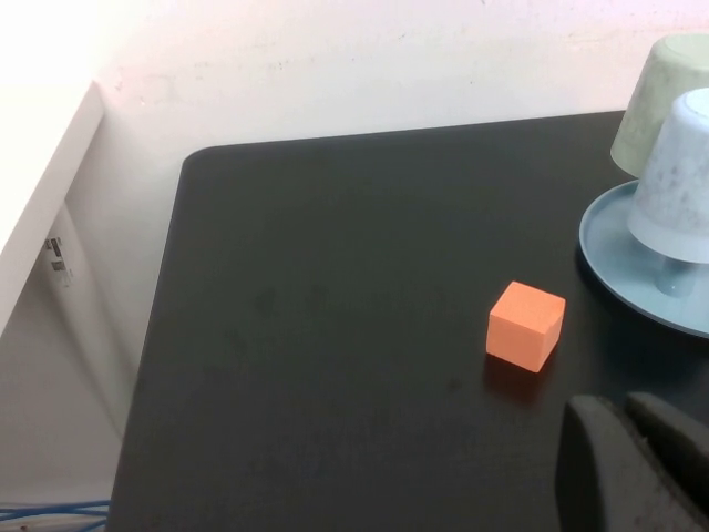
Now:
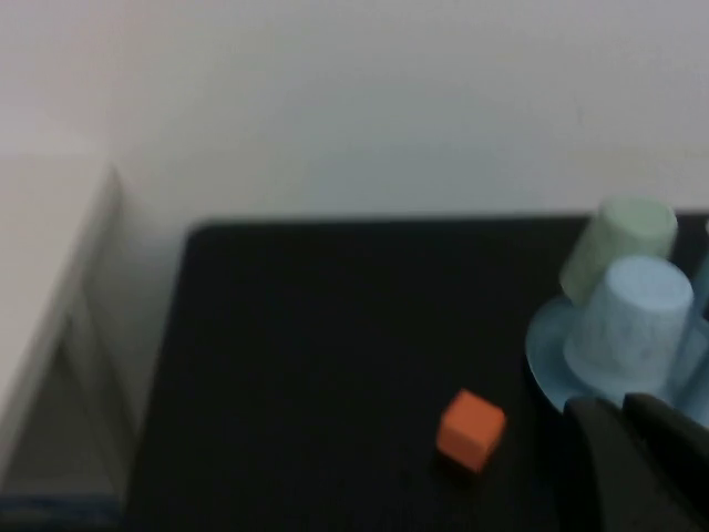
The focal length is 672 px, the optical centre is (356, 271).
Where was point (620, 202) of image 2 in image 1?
[674, 38]
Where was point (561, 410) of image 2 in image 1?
[629, 298]
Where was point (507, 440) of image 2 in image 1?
[571, 334]
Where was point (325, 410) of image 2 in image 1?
[347, 325]
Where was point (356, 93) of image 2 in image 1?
out of view
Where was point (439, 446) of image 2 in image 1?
[488, 348]
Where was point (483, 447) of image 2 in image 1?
[543, 334]
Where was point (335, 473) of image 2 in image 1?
[365, 388]
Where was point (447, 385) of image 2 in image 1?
[489, 286]
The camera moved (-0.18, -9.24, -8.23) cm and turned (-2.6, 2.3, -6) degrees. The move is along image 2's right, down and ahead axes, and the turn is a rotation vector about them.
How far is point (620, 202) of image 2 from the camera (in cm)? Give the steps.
Same point in image 1: (674, 38)
Lens distortion: small
Corrected for the turn = (674, 38) rotated by (2.6, -2.3, 6) degrees = (670, 41)
Parallax in y = 41 − 202 = -161 px
Pixels from centre = 41 − 271 = -230 px
Depth = (focal length × move down − pixels from centre × move ahead) ÷ parallax = (672 × (-9.24) − (-230) × (-8.23)) ÷ (-161) = (-6209.28 − 1892.9) ÷ (-161) = -8102.18 ÷ (-161) = 50.3 cm
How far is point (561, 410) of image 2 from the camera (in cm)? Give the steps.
Same point in image 1: (629, 298)
Lens distortion: small
Corrected for the turn = (629, 298) rotated by (2.6, -2.3, 6) degrees = (595, 294)
Parallax in y = 294 − 410 = -116 px
Pixels from centre = 294 − 271 = 23 px
Depth = (focal length × move down − pixels from centre × move ahead) ÷ parallax = (672 × (-9.24) − 23 × (-8.23)) ÷ (-116) = (-6209.28 − (-189.29)) ÷ (-116) = -6019.99 ÷ (-116) = 51.9 cm
